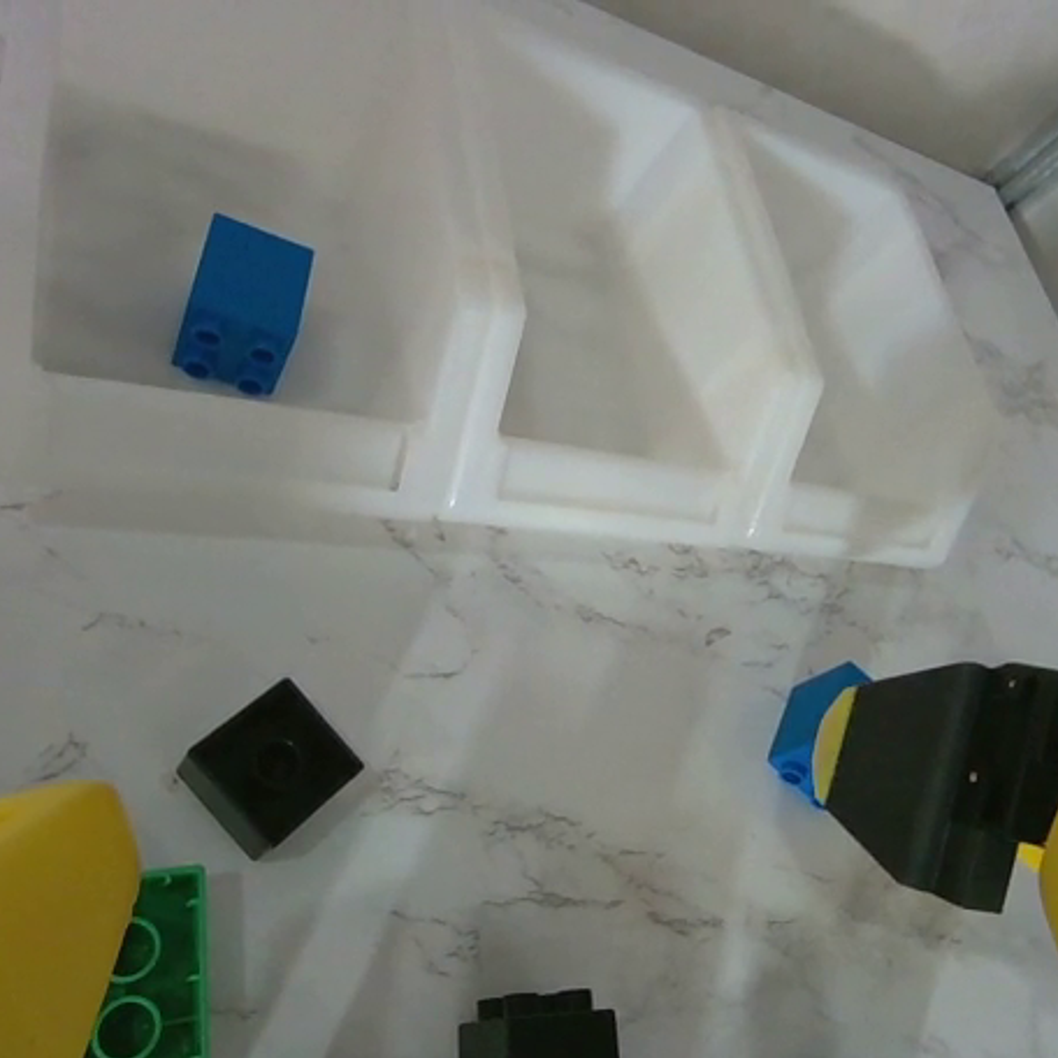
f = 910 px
1. Passing an item from the spot of the blue brick seen at <244, 312> to the spot of the marble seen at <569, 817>, which image direction does it move: right or left?
A) right
B) left
A
2. After the marble and the blue brick seen at <244, 312> trade places, the blue brick seen at <244, 312> ends up on which side of where it started in the image, right or left?
A) left
B) right
B
